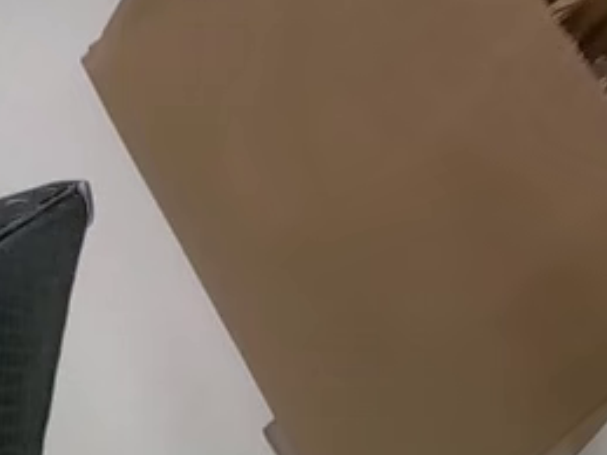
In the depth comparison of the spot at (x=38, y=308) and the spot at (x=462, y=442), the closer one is the spot at (x=38, y=308).
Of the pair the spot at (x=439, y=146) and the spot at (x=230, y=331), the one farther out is the spot at (x=230, y=331).
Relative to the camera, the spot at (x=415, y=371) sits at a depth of 0.229 m.
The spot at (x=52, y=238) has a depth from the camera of 0.091 m.
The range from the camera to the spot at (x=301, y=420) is 0.261 m.
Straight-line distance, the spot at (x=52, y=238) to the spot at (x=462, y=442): 0.152 m.
